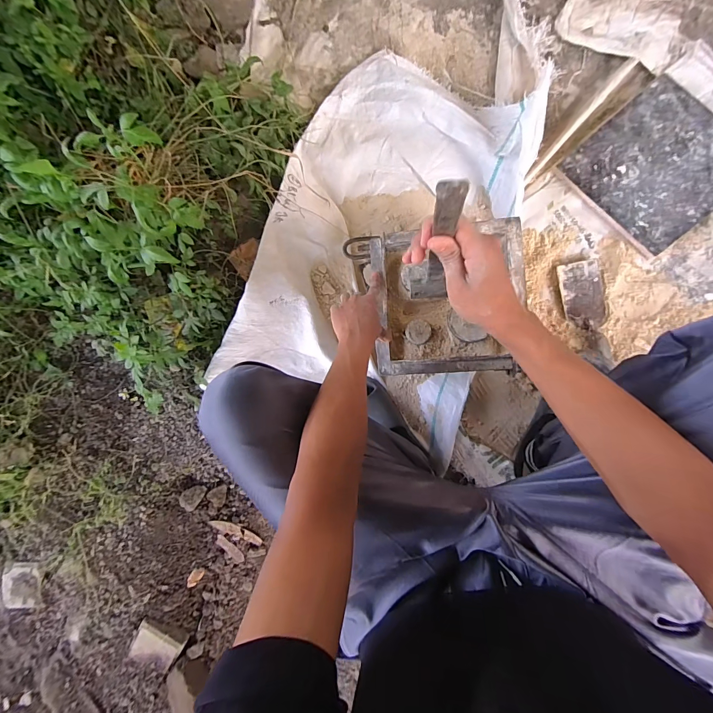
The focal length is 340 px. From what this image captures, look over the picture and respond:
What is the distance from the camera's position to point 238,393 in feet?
1.142

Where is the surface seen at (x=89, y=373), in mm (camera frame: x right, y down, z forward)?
(-593, 36, 758)

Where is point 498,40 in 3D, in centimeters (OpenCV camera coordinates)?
(28.8, -64.2, 68.5)

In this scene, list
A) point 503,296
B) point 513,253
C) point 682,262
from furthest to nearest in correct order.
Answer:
1. point 682,262
2. point 513,253
3. point 503,296

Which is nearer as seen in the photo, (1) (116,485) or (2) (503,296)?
(2) (503,296)

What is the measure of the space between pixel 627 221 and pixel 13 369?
1.266 metres

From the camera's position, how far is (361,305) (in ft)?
1.707

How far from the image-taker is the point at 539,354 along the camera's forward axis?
0.319 metres

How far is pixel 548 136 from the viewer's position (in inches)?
26.51

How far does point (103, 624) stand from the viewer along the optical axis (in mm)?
748

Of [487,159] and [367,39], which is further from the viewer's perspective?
[367,39]

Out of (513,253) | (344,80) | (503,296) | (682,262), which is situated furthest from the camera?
(344,80)

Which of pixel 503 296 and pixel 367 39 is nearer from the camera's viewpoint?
pixel 503 296

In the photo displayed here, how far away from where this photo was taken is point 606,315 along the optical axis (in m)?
0.648

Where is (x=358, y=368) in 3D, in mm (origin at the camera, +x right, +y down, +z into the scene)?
(3, 14, 425)

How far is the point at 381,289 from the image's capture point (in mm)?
590

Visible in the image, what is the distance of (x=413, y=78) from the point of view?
0.678m

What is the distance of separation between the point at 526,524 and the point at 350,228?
0.607m

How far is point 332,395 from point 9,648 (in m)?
1.116

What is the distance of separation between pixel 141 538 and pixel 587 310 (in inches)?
40.13

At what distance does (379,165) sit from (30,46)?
0.628 meters

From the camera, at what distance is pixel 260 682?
0.188 metres

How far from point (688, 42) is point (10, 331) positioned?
4.582ft
